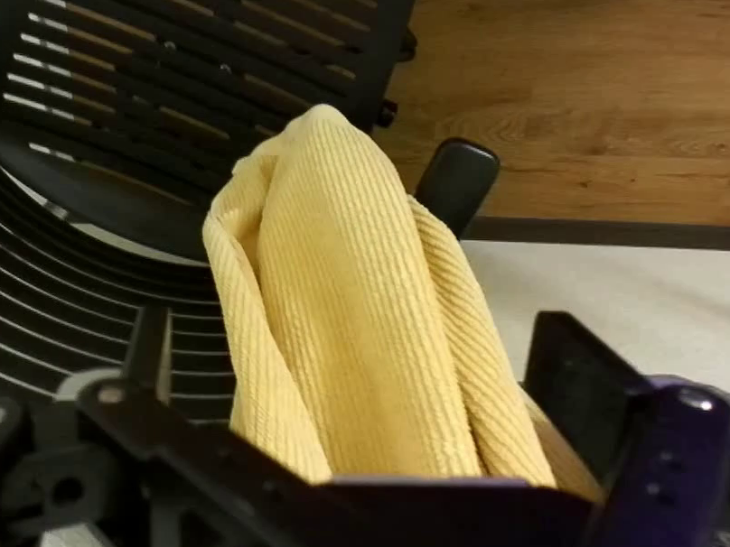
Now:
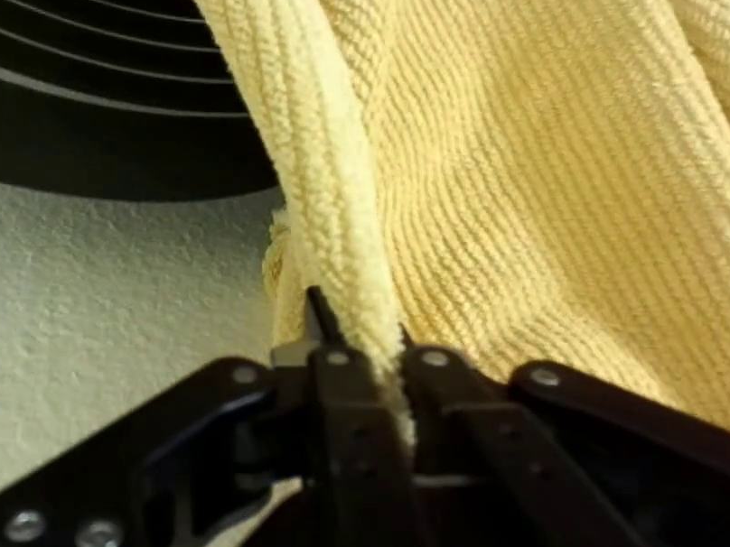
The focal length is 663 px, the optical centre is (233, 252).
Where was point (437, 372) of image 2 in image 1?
on the gripper
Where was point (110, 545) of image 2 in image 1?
on the gripper
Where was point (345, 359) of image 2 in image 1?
on the gripper
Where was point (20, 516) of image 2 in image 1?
on the gripper
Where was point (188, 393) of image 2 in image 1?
on the gripper
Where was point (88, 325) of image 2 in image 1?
out of view
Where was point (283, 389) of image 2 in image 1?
on the gripper
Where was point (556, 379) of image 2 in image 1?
on the gripper
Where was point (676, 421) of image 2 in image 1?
on the gripper
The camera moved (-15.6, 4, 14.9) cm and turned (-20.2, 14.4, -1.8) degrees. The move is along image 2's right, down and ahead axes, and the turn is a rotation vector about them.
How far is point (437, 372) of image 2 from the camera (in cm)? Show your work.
In image 1: it moves with the camera, so can't triangulate
Estimated depth ≈ 12.4 cm
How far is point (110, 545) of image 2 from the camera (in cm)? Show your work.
In image 1: it moves with the camera, so can't triangulate
Estimated depth ≈ 8.7 cm
